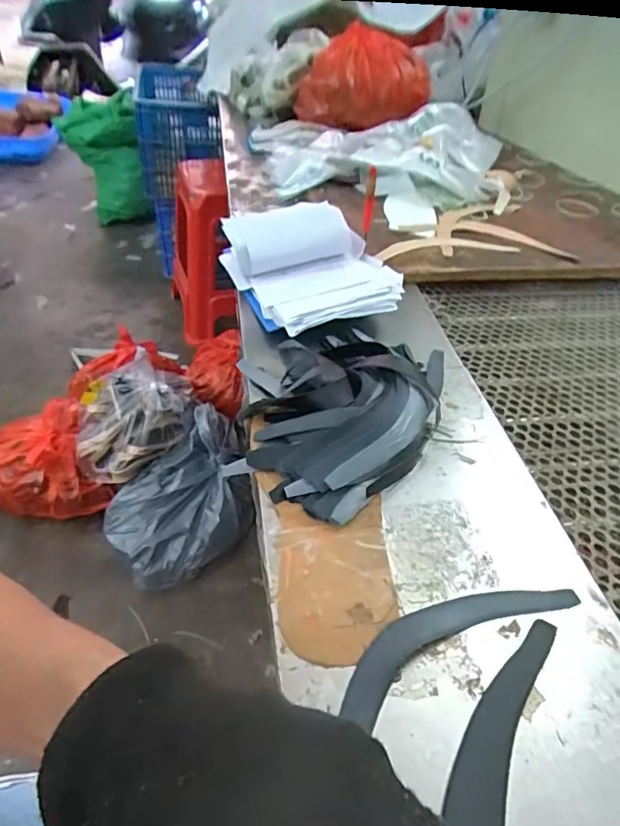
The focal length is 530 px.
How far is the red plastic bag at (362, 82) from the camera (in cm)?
103.3
